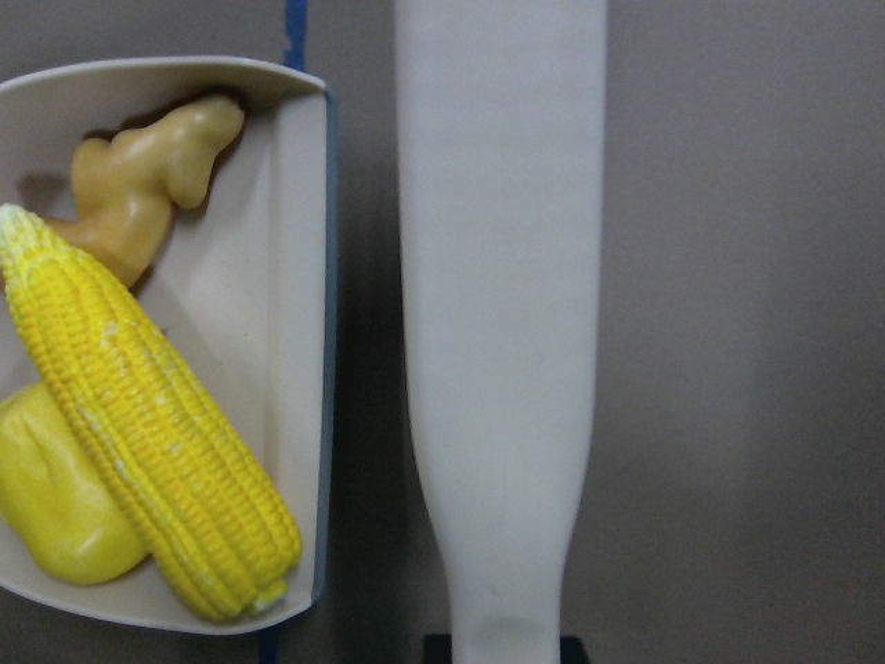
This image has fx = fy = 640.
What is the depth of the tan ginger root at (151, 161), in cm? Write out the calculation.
Physical size ≈ 8.9 cm
Edge pixels: (79, 247), (206, 96)
Size in pixels = √((206 − 79)² + (247 − 96)²) = 197 px
Distance from the camera = focal length × physical size / size in pixels = 640 × 8.9 / 197 = 28.9 cm
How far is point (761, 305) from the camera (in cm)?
30.0
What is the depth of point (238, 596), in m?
0.27
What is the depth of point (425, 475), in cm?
12.1
